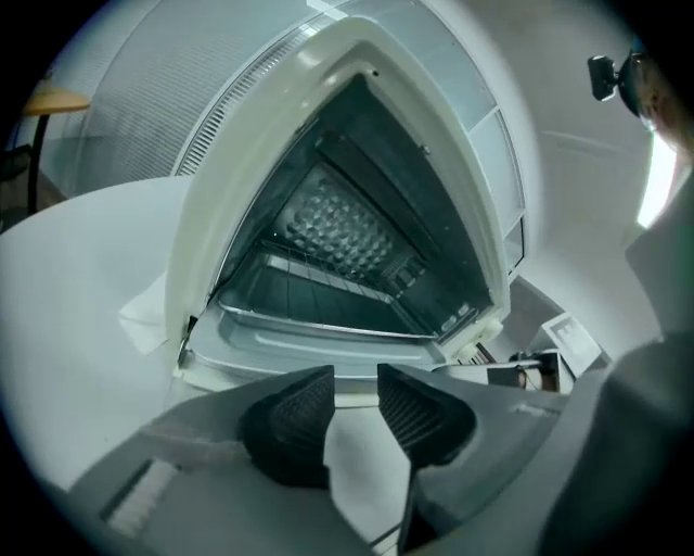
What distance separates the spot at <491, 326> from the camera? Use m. 0.216
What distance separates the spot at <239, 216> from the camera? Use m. 0.074
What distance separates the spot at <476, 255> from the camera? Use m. 0.141
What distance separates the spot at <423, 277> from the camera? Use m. 0.337
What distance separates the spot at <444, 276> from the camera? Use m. 0.299
